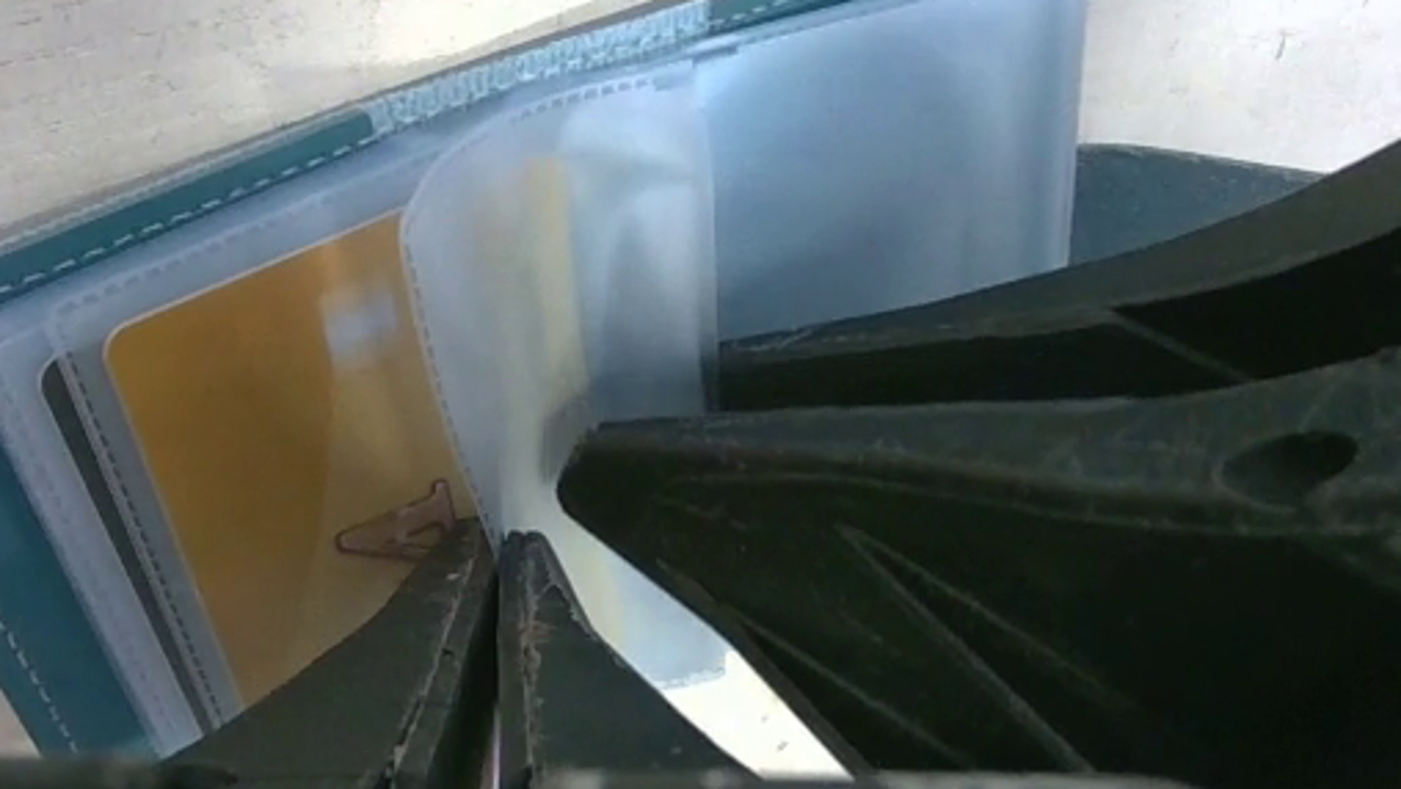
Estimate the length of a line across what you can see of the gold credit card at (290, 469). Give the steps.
Physical span ≈ 3.3 cm
Endpoints: (168, 518), (437, 411)
Span in the image = √((437 − 168)² + (518 − 411)²) = 289 px
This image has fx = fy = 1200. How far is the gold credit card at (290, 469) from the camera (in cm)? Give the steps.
Distance = focal length × physical span ÷ span in the image = 1200 × 3.3 ÷ 289 = 13.7 cm
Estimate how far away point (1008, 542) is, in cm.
11.1
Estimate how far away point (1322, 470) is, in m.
0.091
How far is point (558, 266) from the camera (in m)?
0.142
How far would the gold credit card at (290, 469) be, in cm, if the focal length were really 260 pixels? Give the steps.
Distance = focal length × physical span ÷ span in the image = 260 × 3.3 ÷ 289 = 3.0 cm
